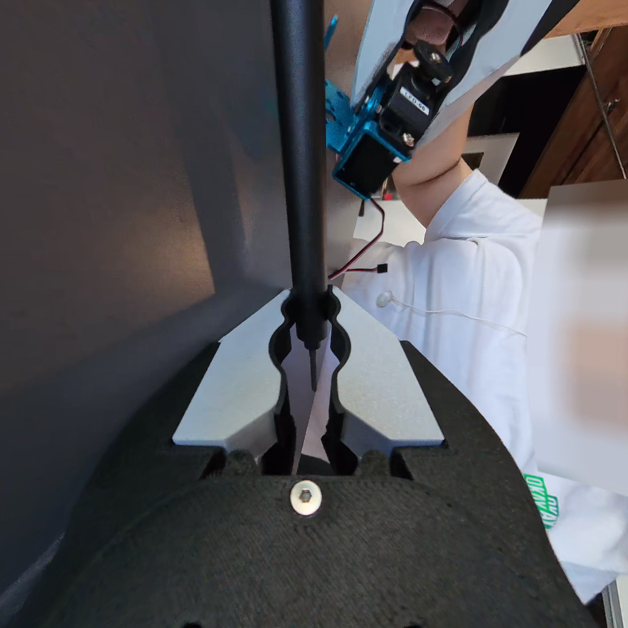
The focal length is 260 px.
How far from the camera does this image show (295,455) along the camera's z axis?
208 millimetres

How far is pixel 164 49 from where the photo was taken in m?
0.07

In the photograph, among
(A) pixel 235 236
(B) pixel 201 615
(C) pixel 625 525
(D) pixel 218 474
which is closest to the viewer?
(B) pixel 201 615

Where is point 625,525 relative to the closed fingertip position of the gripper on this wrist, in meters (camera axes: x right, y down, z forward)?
(0.286, 0.208, 0.088)

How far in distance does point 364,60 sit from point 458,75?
0.04 metres

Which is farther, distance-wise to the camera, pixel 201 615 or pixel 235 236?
pixel 235 236

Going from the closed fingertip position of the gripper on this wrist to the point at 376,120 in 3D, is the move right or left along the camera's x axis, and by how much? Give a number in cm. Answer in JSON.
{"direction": "right", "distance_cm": 2.7}

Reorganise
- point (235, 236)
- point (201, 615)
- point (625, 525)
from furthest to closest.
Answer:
point (625, 525), point (235, 236), point (201, 615)

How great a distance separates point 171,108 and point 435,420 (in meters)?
0.11

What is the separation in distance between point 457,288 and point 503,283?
0.181ft

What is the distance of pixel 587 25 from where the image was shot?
156.3 centimetres

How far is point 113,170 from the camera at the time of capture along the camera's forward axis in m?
0.06

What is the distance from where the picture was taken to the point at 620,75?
124.61 inches

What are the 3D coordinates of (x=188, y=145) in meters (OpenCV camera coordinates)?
(-0.037, -0.050, 0.077)

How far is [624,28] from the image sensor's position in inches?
115.32

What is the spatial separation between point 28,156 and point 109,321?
3.3 centimetres

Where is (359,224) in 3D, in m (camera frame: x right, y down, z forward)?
(0.519, -1.010, 2.975)

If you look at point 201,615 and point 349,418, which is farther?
point 349,418

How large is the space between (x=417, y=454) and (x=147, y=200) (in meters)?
0.09

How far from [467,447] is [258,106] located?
138 mm

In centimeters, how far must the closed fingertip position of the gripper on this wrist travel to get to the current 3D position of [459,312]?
22.5

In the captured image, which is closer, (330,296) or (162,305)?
(162,305)

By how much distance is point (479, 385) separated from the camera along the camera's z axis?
0.922 feet

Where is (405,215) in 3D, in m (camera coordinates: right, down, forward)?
(1.018, -1.102, 2.945)

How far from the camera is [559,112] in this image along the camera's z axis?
3721 millimetres

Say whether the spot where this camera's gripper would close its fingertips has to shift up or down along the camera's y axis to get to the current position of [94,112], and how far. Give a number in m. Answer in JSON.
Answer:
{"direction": "up", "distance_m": 0.027}

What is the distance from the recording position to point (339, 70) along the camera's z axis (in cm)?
19.9
